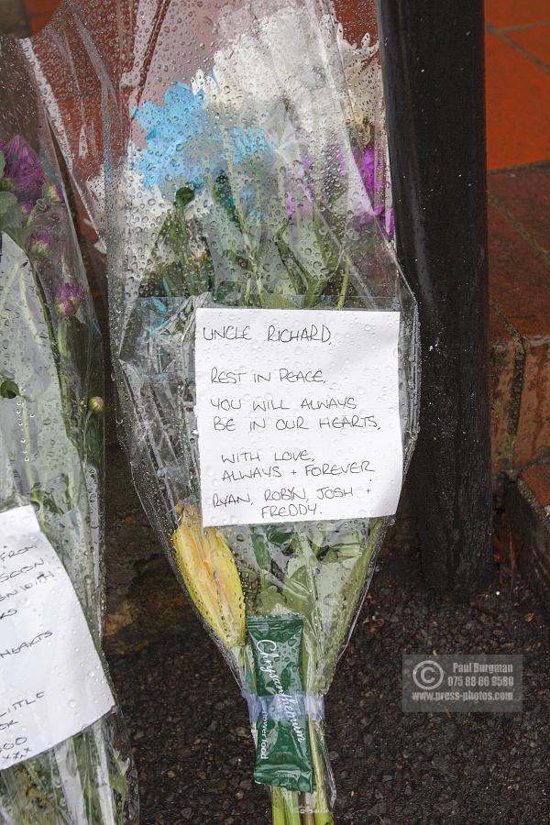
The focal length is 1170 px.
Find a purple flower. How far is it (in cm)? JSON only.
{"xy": [375, 188], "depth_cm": 58.8}
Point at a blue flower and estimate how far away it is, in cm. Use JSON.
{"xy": [188, 141], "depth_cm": 54.9}
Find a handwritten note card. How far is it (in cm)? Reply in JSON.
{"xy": [298, 414], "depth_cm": 56.8}
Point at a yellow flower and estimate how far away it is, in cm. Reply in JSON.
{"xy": [211, 577], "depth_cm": 58.5}
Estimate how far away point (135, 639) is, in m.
0.746
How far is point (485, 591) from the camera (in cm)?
74.1
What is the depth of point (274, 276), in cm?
56.8
